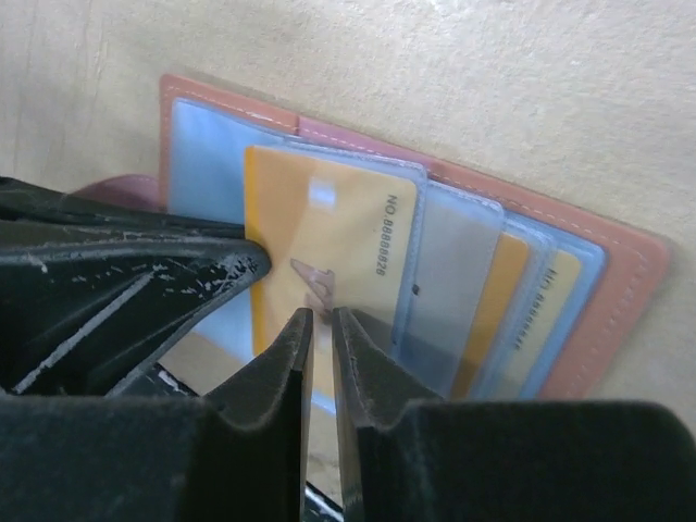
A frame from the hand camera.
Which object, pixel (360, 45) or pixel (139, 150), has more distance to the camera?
pixel (139, 150)
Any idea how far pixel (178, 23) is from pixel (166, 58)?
approximately 0.5 in
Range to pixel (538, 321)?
approximately 4.9 in
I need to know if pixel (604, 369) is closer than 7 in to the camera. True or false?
true
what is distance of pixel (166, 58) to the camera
approximately 6.4 in
